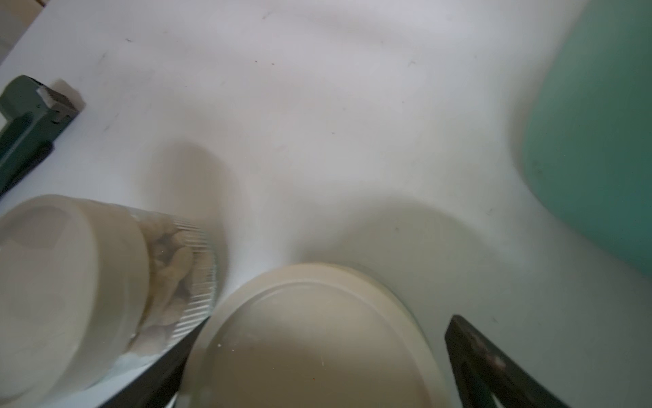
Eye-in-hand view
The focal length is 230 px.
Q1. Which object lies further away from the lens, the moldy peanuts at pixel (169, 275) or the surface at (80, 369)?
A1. The moldy peanuts at pixel (169, 275)

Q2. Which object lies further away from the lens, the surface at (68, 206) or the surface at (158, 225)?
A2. The surface at (158, 225)

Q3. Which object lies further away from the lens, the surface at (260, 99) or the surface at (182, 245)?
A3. The surface at (260, 99)

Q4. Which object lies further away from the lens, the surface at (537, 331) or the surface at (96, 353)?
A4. The surface at (537, 331)

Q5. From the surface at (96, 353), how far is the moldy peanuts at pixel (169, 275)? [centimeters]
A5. 3.4 centimeters

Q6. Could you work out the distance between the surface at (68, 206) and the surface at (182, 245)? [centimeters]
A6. 4.7 centimeters

